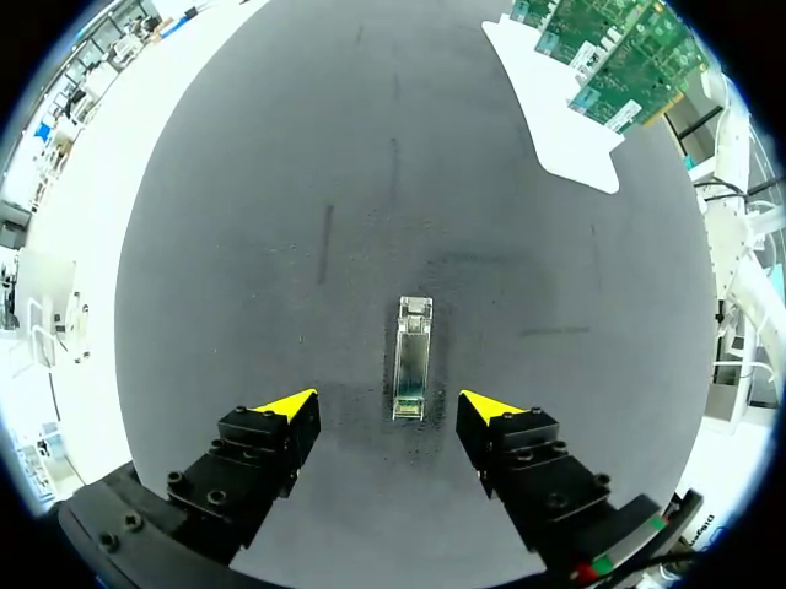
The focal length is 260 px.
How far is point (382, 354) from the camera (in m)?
0.121
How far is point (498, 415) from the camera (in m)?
0.080
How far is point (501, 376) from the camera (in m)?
0.121
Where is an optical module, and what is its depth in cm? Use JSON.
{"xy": [414, 358], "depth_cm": 11.5}
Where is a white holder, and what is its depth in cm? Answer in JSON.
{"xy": [577, 117], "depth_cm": 13.8}
